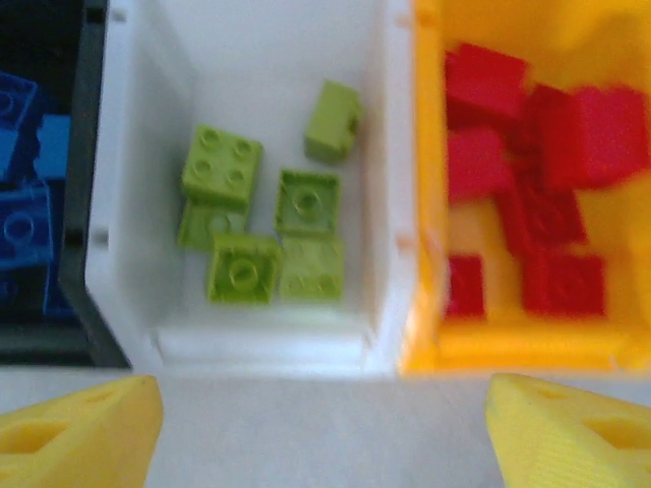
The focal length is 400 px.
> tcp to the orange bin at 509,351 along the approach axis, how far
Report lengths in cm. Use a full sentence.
Counting only the direction the gripper points, the orange bin at 509,351 is ahead of the jaw tips by 7.3 centimetres.
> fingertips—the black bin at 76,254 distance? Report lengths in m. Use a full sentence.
Measured at the fingertips, my distance to the black bin at 76,254 is 0.107 metres.
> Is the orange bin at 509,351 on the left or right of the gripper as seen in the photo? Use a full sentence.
The orange bin at 509,351 lies to the gripper's right.
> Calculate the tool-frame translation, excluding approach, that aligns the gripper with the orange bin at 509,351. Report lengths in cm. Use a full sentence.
In the gripper's frame, pointing the fingers straight at the orange bin at 509,351 calls for a shift of 8.5 centimetres right and 5.0 centimetres down.
